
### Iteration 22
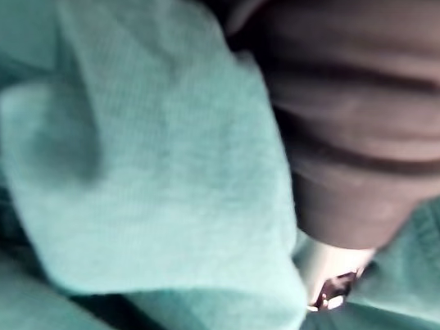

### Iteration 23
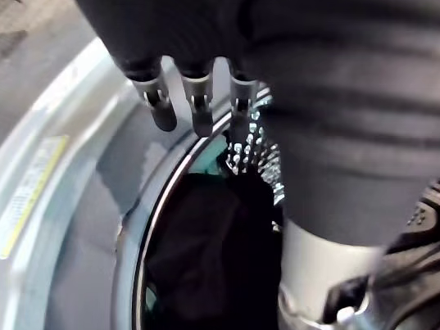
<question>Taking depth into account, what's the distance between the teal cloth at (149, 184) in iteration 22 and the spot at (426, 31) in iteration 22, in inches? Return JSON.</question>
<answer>{"estimate_in": 2.2}</answer>
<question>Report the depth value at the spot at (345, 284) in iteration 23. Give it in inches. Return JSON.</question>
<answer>{"estimate_in": 3.3}</answer>
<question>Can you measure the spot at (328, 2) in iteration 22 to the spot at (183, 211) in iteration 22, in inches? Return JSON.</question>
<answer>{"estimate_in": 1.8}</answer>
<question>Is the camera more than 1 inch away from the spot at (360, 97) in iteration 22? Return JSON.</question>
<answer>{"estimate": true}</answer>
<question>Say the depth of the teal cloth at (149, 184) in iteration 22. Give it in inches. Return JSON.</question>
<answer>{"estimate_in": 1.8}</answer>
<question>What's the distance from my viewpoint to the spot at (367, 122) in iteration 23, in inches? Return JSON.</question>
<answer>{"estimate_in": 2.9}</answer>
